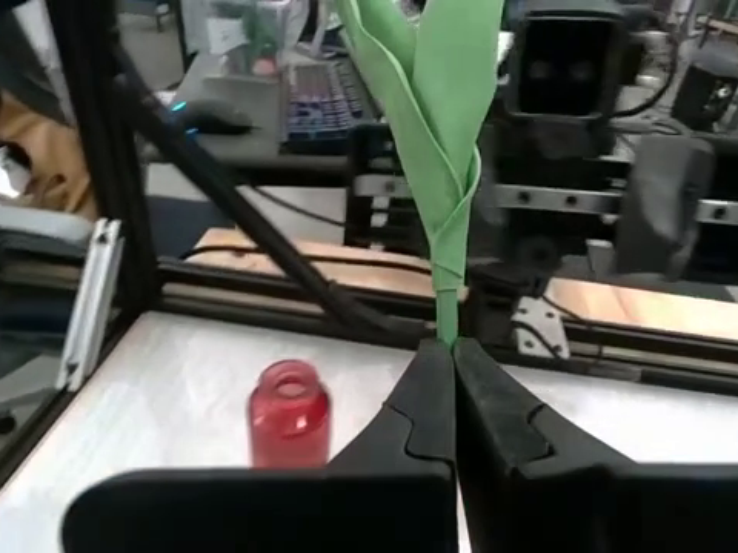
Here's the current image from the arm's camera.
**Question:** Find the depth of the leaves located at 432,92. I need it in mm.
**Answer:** That's 108 mm.

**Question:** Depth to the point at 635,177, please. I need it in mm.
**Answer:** Maybe 186 mm.

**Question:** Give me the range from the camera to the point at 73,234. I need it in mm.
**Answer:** That's 670 mm.

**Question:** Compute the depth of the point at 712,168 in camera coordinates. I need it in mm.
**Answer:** I'd estimate 184 mm.

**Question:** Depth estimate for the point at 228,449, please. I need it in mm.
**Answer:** Estimated at 407 mm.

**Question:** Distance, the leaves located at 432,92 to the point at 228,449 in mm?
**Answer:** Just about 372 mm.

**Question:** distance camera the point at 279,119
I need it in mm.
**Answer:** Looks like 802 mm.

